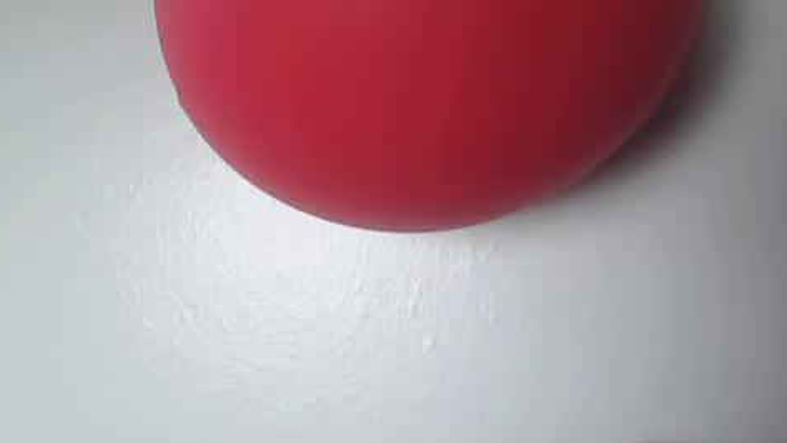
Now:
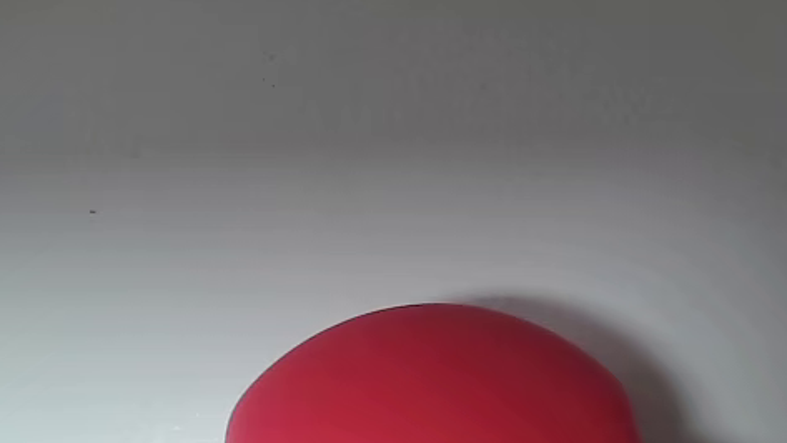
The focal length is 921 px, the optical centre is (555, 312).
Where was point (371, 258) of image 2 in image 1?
out of view
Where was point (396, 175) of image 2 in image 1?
out of view
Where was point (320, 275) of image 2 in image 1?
out of view
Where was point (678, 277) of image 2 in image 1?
out of view
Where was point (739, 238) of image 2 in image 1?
out of view
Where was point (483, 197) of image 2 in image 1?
out of view
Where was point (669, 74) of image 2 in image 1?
out of view
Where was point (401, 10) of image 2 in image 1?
out of view
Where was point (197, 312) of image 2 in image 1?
out of view
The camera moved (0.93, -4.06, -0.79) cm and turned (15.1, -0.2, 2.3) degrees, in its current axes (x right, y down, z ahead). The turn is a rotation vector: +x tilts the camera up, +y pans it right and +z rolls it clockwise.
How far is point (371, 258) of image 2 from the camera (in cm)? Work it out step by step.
Same point in image 1: out of view, so can't triangulate
Depth by eye ≈ 15.8 cm
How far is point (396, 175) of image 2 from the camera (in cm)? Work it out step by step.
Same point in image 1: out of view, so can't triangulate
Depth by eye ≈ 16.2 cm
